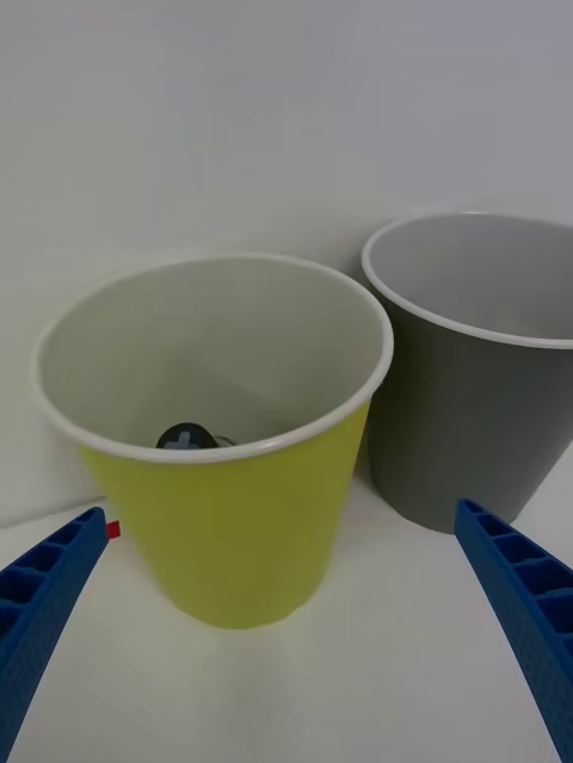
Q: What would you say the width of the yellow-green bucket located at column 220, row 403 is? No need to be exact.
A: Roughly 0.19 metres
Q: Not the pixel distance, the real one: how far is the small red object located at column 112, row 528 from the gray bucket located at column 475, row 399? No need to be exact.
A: Roughly 0.34 metres
